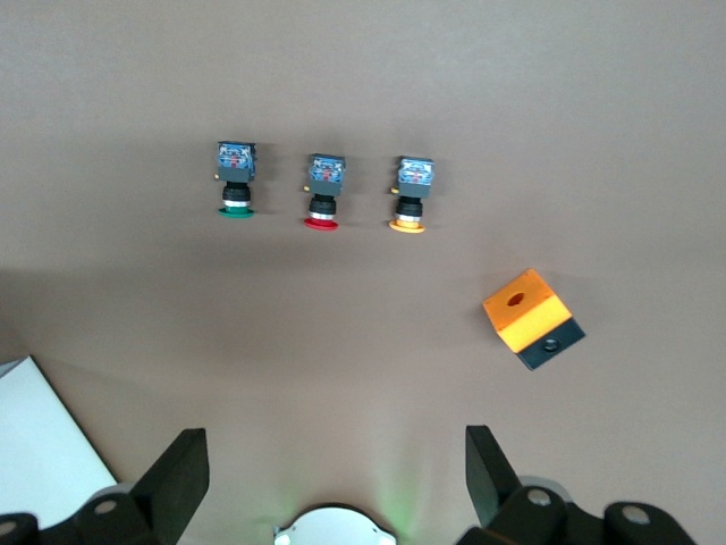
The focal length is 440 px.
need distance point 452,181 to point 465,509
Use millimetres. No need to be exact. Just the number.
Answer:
501
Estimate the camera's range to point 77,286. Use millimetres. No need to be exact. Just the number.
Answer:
529
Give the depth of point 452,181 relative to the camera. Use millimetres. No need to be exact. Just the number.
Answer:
475
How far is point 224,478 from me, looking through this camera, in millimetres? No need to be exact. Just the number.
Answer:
648
